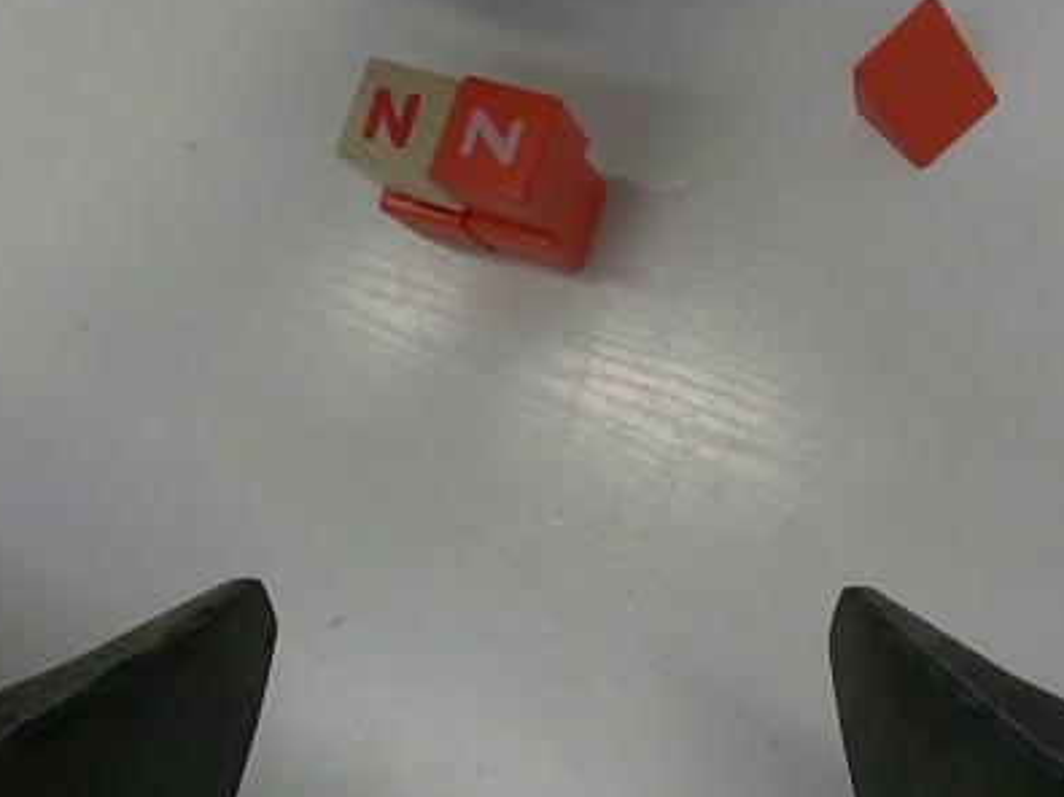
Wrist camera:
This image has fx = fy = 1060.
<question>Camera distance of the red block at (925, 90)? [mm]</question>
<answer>About 296 mm.</answer>
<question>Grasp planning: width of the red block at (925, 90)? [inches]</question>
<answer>About 1.3 in.</answer>
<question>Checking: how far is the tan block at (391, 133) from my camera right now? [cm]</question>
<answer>About 28.8 cm.</answer>
